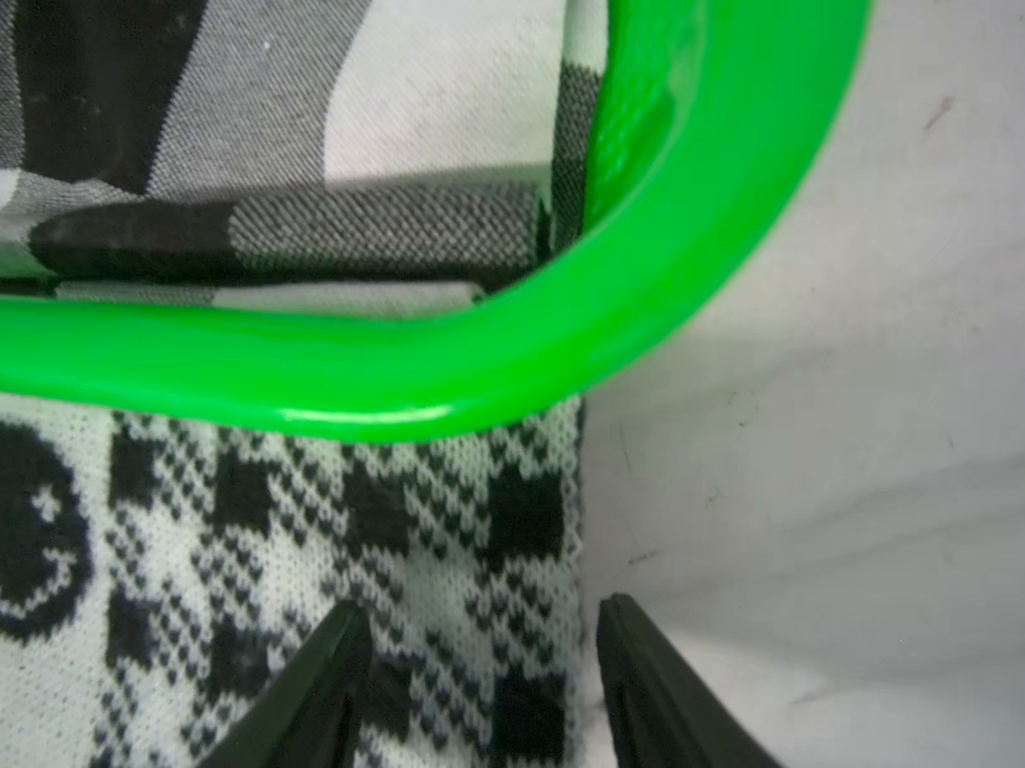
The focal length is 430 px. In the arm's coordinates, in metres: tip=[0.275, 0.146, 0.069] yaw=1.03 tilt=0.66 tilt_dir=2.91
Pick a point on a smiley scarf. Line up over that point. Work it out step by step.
Smiley scarf: pixel (271, 532)
Where the gripper would land: (491, 609)
Gap right in the picture: about -0.058 m
Gap up in the picture: about 0.015 m
Picture right, in the arm's axes = (cos(yaw), sin(yaw)) = (cos(1.03), sin(1.03)) = (0.515, 0.857)
Picture up, in the arm's axes = (-sin(yaw), cos(yaw)) = (-0.857, 0.515)
Move = gap right * picture right + gap up * picture up = -0.058 * (0.515, 0.857) + 0.015 * (-0.857, 0.515) = (-0.043, -0.042) m
Target = tip + move = (0.275, 0.146) + (-0.043, -0.042) = (0.232, 0.104) m
Length of the move = sqrt((-0.043)^2 + (-0.042)^2) = 0.060 m
Lined up before moving (within 0.02 m)? 0.060 >= 0.02, so no
